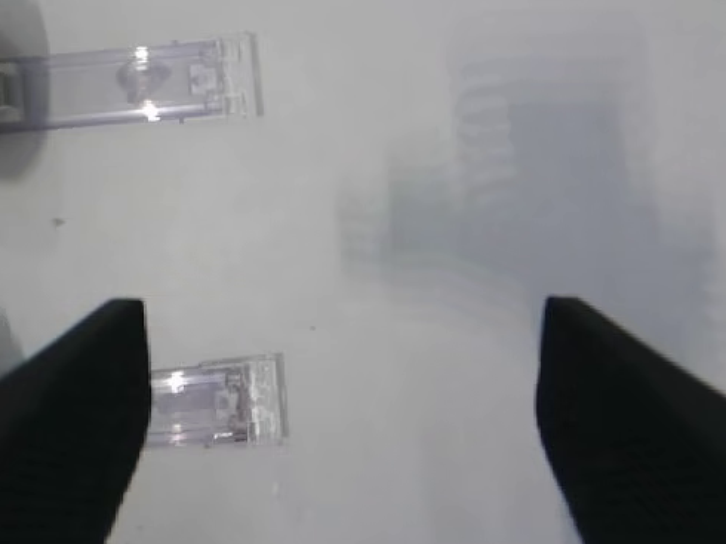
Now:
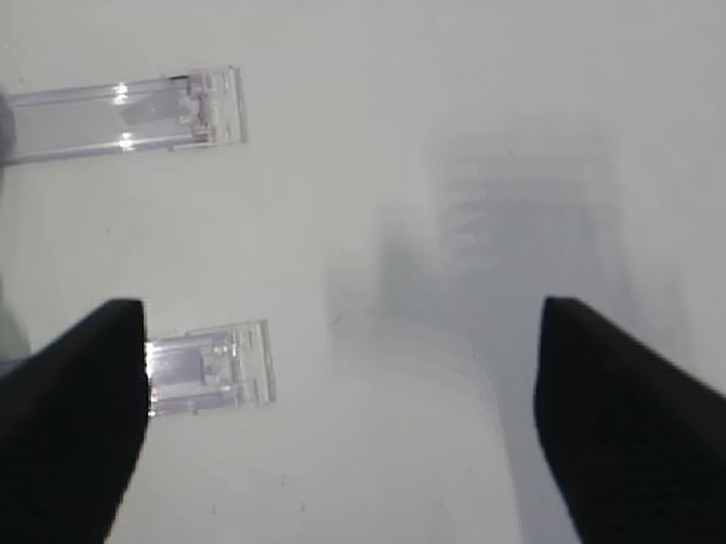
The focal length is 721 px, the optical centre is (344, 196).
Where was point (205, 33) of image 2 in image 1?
[245, 317]
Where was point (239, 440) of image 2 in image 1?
out of view
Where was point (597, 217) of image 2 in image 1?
hidden
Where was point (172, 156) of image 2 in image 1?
[210, 449]
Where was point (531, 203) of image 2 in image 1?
hidden
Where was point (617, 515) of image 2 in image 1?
on the gripper
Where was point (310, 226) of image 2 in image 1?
[353, 526]
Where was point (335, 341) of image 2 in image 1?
out of view
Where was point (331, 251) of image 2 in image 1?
out of view
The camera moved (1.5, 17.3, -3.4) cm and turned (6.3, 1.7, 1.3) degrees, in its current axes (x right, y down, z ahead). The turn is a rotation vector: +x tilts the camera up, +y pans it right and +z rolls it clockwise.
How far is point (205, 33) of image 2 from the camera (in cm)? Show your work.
Same point in image 1: (245, 317)
Lens distortion: small
With the camera's turn undone = (245, 317) rotated by (-6.3, -1.7, -1.3) degrees = (224, 404)
Shift in y = 404 - 33 = 371 px
Pixels from centre = 404 - 196 = 208 px
Depth = (focal length * move down - pixels from centre * move ahead) / shift = (721 * 17.3 - 208 * (-3.4)) / 371 = (12473.3 - (-707.2)) / 371 = 13180.5 / 371 = 35.5 cm
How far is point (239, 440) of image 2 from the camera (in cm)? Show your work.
Same point in image 1: out of view, so can't triangulate
Estimated depth: about 33.9 cm
